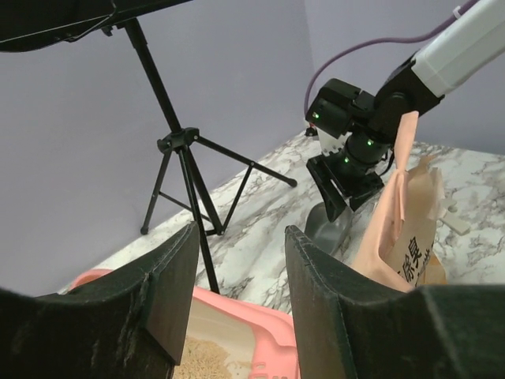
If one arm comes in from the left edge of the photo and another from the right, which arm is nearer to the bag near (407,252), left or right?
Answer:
Right.
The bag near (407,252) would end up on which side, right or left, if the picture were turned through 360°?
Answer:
Right.
